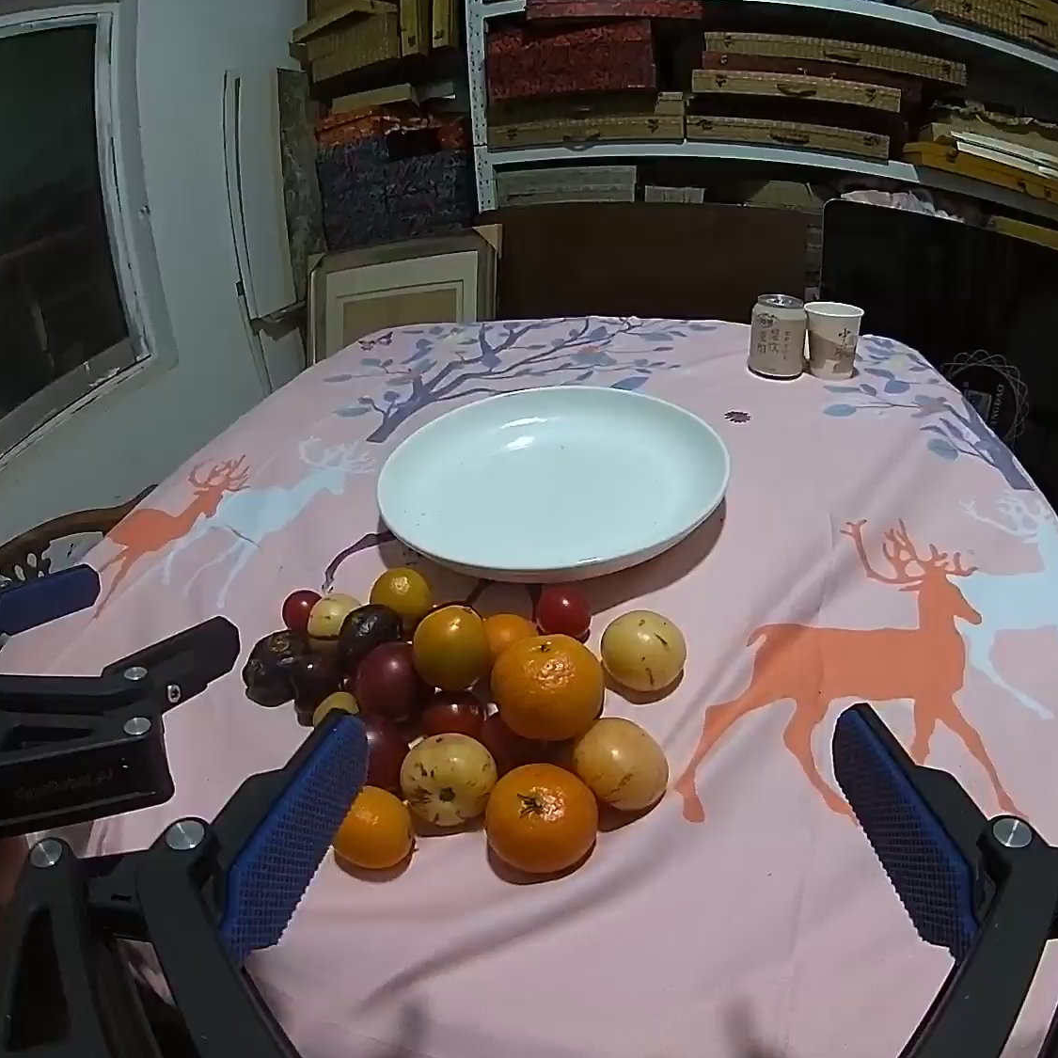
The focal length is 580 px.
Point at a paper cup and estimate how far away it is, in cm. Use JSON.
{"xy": [832, 322], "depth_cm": 58.8}
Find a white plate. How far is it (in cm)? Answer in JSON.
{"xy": [540, 482], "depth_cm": 44.4}
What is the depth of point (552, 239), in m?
1.408
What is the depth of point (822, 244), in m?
1.268
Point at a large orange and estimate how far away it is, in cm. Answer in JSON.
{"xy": [544, 682], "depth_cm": 22.0}
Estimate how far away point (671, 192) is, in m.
1.338
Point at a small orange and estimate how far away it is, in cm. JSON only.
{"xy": [372, 839], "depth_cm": 19.5}
